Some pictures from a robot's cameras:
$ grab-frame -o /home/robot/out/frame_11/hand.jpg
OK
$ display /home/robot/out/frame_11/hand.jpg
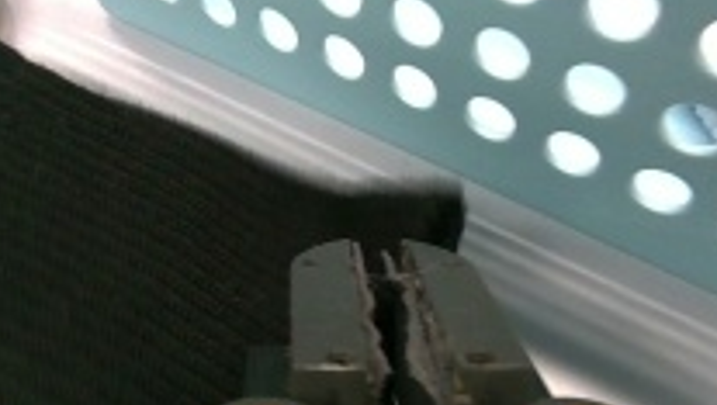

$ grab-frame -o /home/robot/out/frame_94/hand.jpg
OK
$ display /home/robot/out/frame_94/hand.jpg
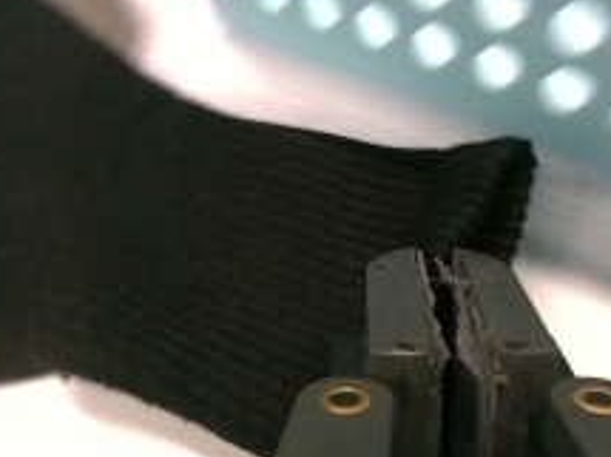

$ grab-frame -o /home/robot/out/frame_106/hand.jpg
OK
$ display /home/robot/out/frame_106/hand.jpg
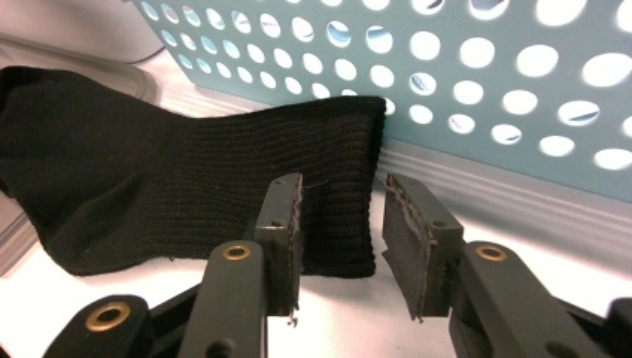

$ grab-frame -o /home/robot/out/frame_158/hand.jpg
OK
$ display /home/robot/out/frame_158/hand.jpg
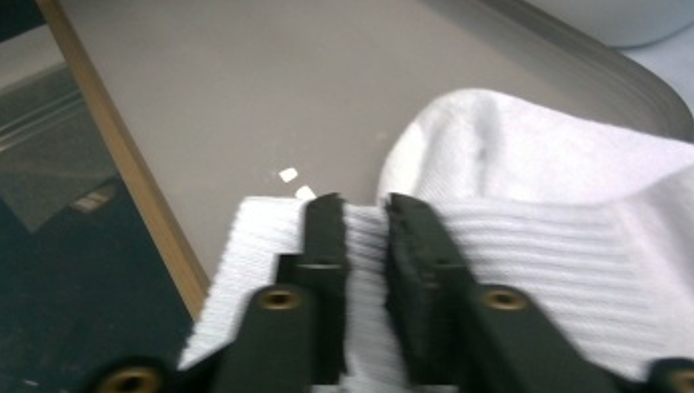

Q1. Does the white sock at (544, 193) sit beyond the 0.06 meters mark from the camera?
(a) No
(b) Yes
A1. (b) Yes

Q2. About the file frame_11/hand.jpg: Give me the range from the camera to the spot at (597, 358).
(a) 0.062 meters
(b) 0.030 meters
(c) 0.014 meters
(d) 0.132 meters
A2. (d) 0.132 meters

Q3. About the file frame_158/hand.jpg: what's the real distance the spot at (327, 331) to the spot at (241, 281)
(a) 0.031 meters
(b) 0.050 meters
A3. (a) 0.031 meters

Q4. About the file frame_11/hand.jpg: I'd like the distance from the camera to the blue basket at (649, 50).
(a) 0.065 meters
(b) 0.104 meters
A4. (b) 0.104 meters

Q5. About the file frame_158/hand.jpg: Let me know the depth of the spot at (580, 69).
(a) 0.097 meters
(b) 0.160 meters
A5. (b) 0.160 meters

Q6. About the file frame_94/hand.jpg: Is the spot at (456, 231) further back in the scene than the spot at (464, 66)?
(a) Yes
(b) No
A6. (b) No

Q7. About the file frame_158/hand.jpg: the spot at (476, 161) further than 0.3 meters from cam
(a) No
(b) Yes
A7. (a) No

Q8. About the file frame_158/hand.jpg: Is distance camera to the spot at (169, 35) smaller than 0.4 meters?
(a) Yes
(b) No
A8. (a) Yes

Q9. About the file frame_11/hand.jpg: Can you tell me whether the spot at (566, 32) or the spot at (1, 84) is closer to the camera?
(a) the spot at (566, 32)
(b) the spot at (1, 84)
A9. (a) the spot at (566, 32)

